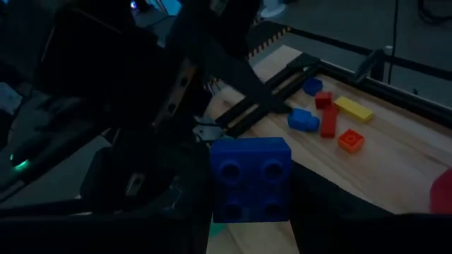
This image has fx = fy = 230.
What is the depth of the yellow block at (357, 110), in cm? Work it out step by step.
Actual span ≈ 7.3 cm
Endpoints: (336, 99), (370, 117)
Span in pixels = √((370 − 336)² + (117 − 99)²) = 38 px
Distance from the camera = focal length × actual span / span in pixels = 230 × 7.3 / 38 = 44.2 cm
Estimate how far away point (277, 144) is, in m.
0.094
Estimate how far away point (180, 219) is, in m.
0.055
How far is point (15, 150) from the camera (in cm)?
73.2
